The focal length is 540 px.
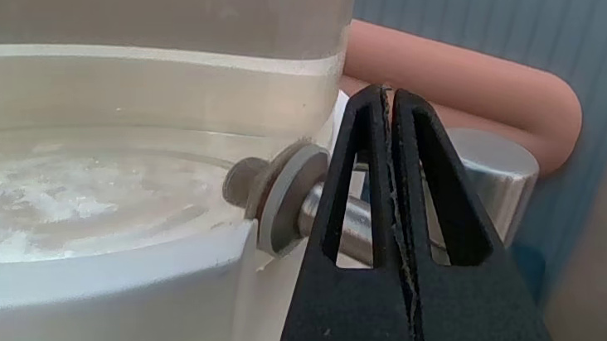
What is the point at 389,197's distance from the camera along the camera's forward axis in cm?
9.9

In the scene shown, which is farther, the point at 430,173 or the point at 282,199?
the point at 282,199

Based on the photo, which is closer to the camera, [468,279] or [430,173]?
[468,279]

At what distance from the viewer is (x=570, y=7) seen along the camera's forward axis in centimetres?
85.7

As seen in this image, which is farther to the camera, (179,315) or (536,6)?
(536,6)

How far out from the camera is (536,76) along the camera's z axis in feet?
3.007

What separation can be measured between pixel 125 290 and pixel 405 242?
0.063 m

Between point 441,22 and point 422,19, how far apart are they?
0.117 ft

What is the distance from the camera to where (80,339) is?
0.120 meters

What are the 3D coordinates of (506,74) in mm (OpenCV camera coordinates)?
(358, -171, 921)

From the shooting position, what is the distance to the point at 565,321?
1135mm

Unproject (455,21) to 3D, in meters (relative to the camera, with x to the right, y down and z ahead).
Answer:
(0.276, -0.270, 0.944)

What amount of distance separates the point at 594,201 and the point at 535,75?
0.277m

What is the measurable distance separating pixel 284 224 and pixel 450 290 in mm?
80

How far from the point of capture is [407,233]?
0.304ft

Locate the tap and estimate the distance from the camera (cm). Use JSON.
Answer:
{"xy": [502, 174], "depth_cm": 12.1}

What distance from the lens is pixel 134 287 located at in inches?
4.76

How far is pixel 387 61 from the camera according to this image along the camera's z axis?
3.187 ft
